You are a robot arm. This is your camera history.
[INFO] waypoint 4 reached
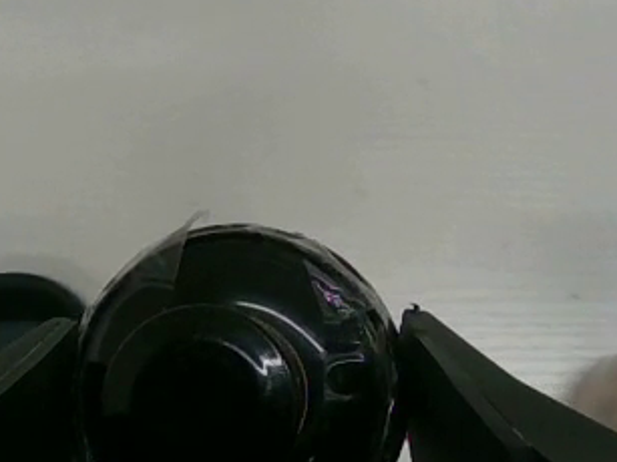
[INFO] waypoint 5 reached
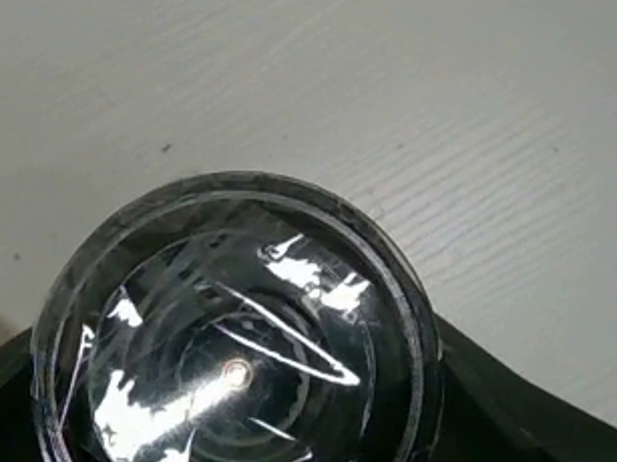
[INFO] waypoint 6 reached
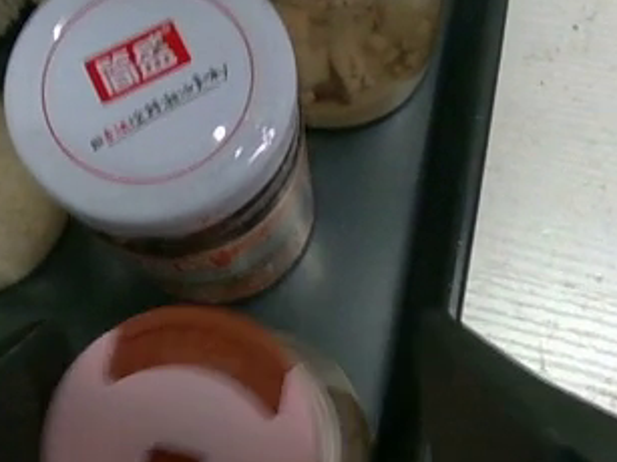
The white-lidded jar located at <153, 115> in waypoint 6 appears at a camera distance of 16 cm.
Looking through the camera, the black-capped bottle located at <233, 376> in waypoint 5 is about 11 cm away.
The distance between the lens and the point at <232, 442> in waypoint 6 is 13 cm.
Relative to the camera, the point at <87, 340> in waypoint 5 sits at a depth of 11 cm.
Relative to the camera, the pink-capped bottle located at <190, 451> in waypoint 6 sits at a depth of 13 cm.
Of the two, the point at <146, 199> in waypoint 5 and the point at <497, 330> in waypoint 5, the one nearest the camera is the point at <146, 199> in waypoint 5.
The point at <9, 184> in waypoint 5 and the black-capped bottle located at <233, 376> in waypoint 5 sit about 18 cm from each other.
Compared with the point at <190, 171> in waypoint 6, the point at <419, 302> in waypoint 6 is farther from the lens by 8 cm.
